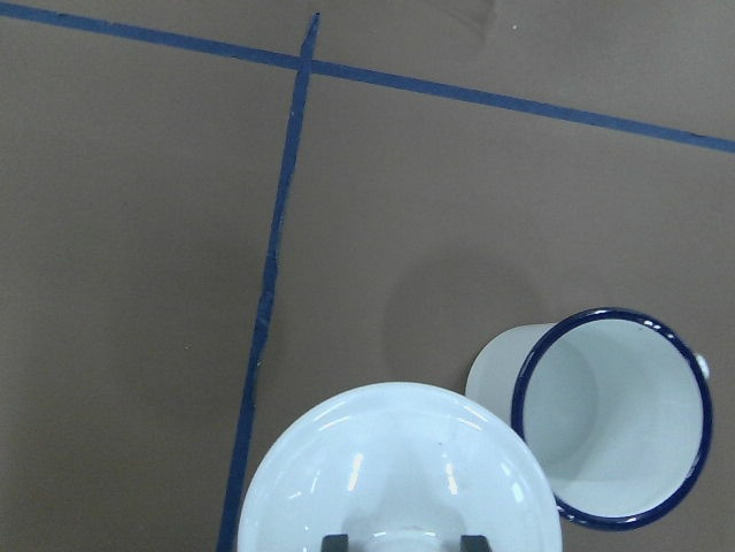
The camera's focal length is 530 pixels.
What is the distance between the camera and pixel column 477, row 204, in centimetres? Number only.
37.9
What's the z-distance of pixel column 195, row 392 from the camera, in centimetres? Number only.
34.0
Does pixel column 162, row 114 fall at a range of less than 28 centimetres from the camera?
no
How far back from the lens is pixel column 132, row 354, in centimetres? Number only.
33.8
